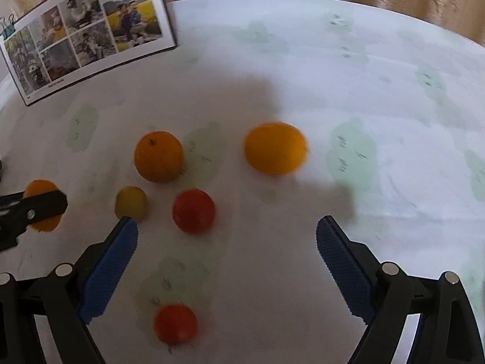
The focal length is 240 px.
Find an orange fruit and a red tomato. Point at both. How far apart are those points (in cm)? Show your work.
Orange fruit: at (158, 150), depth ≈ 17.0 cm
Red tomato: at (193, 207), depth ≈ 14.9 cm
Gap across the image ≈ 4.6 cm
Depth gap = 17.0 − 14.9 = 2.1 cm
Distance = √(gap across the image² + depth gap²) = √(4.6² + 2.1²) = 5.1 cm
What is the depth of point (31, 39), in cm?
25.1
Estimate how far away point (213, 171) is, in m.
0.19
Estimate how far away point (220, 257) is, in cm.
14.9
